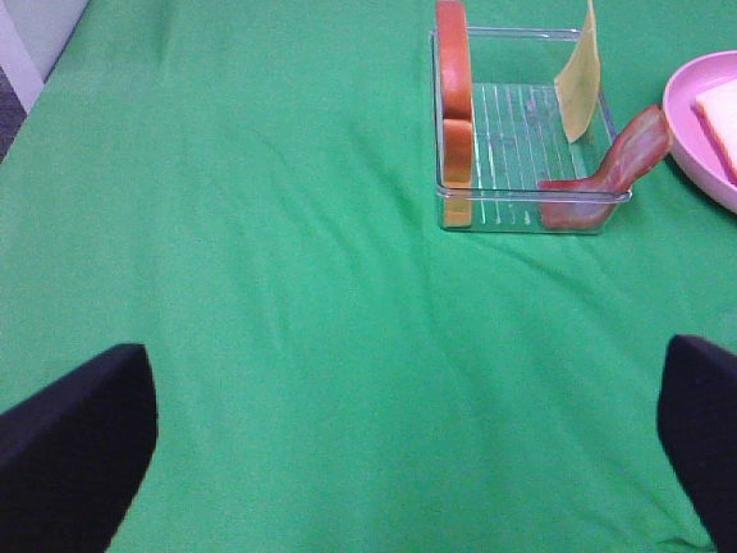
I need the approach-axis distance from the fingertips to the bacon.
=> around 303 mm
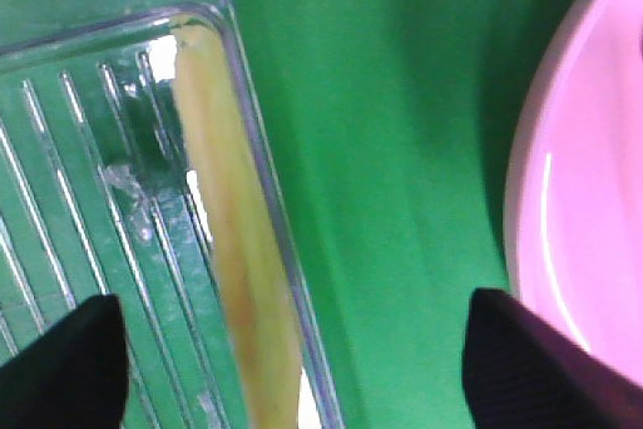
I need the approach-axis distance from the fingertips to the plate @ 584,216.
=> around 68 mm
